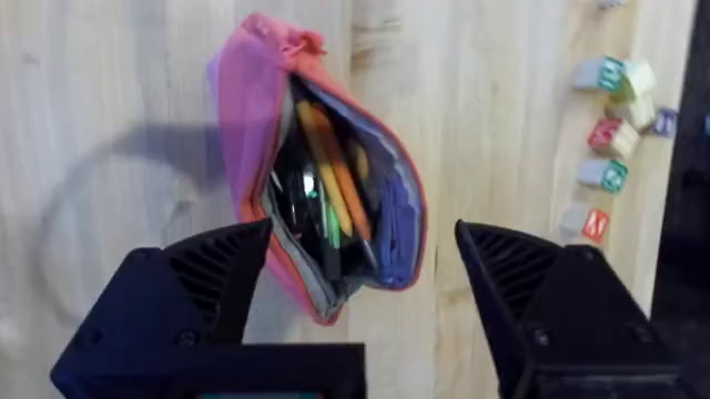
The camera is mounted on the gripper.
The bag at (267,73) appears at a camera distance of 241 millimeters.
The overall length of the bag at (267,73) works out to 216 millimeters.
